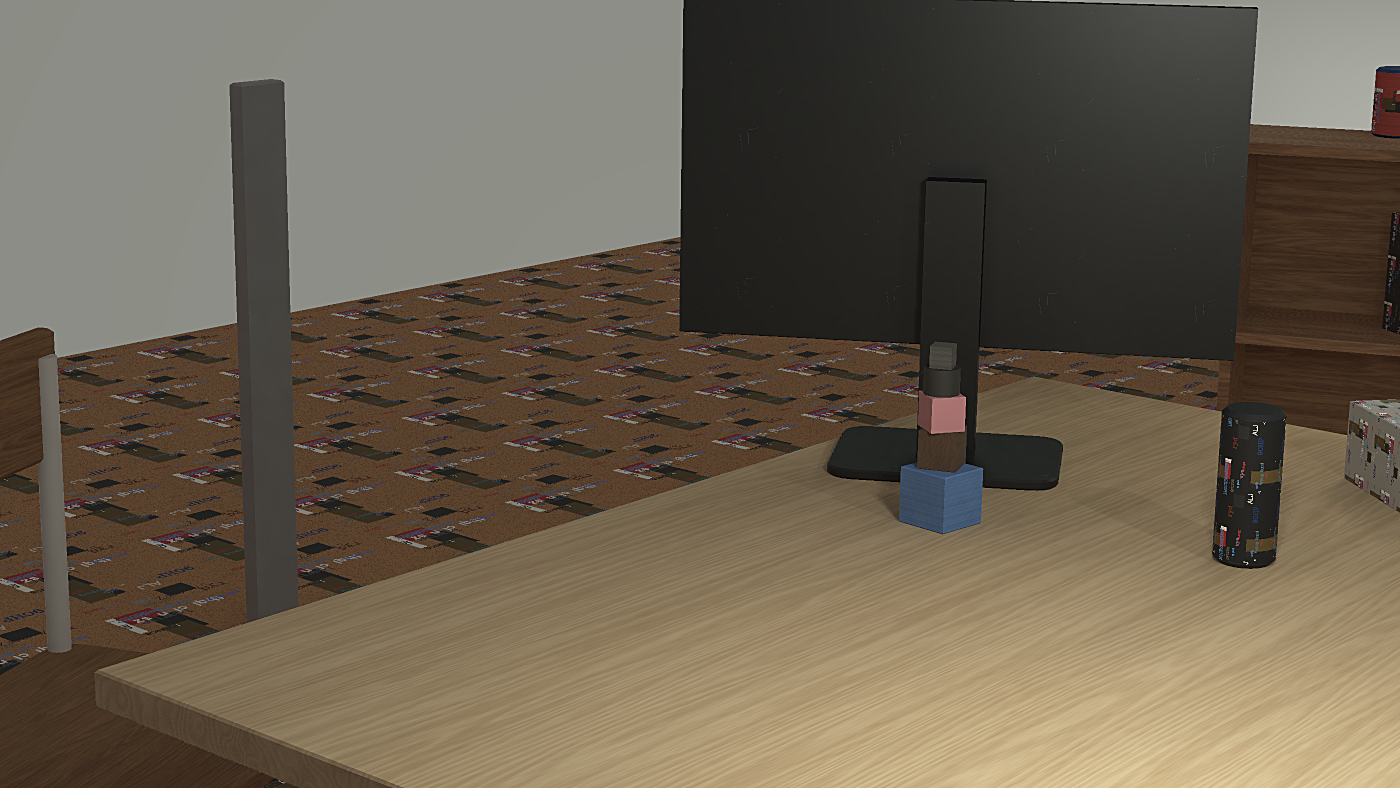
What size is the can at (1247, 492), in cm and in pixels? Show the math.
Actual size ~ 14.0 cm
Edge pixels: (1243, 567), (1254, 402)
Apparent size = sqrt((1254 - 1243)**2 + (567 - 402)**2) = 165 px
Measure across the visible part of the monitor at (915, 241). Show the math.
Actual size ~ 53.3 cm
Edge pixels: (680, 235), (1241, 251)
Apparent size = sqrt((1241 - 680)**2 + (251 - 235)**2) = 561 px
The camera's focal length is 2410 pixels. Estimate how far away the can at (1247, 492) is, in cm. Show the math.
Distance from the camera = focal length * actual size / apparent size = 2410 * 14.0 / 165 = 204.5 cm
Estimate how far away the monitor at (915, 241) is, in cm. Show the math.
Distance from the camera = focal length * actual size / apparent size = 2410 * 53.3 / 561 = 229.0 cm
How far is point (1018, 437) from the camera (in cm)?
240.4
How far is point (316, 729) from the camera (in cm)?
165.2
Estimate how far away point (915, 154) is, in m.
2.279
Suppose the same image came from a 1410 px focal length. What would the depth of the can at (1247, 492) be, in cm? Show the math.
Distance from the camera = focal length * actual size / apparent size = 1410 * 14.0 / 165 = 119.6 cm
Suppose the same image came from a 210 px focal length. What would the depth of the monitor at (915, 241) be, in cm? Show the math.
Distance from the camera = focal length * actual size / apparent size = 210 * 53.3 / 561 = 20.0 cm
